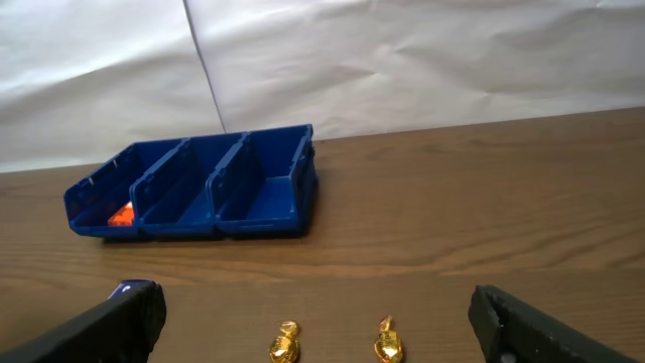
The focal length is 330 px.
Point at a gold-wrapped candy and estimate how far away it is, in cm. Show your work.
Position in the image: (388, 347)
Edges: (373, 345), (398, 337)
Apparent span = sqrt((398 - 373)**2 + (345 - 337)**2) = 26 px
Real span ~ 2.0 cm
Distance = focal length * real span / apparent span = 330 * 2.0 / 26 = 25.4 cm
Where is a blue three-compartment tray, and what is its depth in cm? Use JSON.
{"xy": [218, 185], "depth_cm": 37.9}
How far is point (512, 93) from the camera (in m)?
0.540
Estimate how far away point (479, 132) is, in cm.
54.9
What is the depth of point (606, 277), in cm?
27.9
